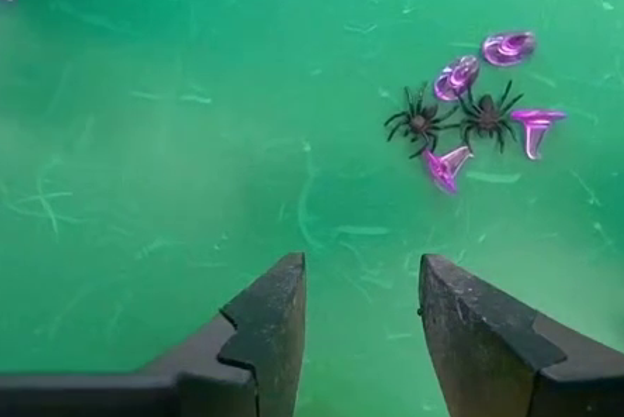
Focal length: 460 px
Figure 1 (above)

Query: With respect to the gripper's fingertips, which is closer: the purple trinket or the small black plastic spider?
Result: small black plastic spider
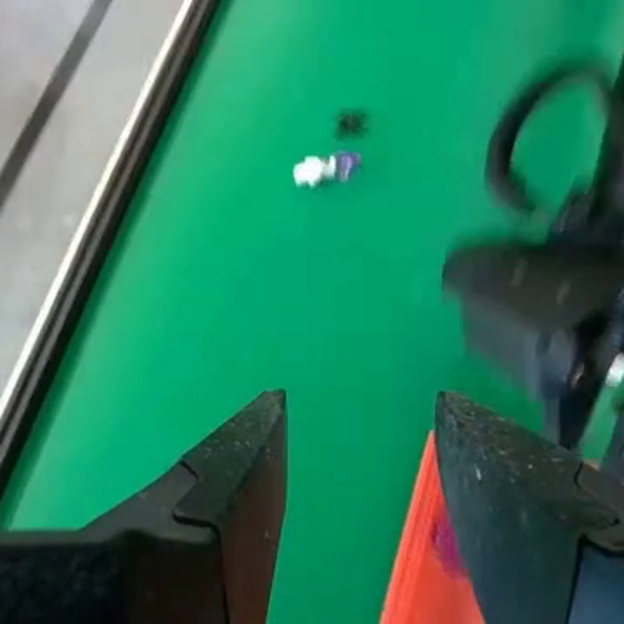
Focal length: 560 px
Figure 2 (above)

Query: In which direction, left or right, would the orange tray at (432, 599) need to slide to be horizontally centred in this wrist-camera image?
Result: left
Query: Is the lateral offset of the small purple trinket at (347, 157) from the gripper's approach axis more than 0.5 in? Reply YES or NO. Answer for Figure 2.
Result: YES
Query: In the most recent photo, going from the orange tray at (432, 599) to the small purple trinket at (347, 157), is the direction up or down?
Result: up
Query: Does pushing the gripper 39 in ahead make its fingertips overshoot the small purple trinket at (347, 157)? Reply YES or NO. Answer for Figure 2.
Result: YES
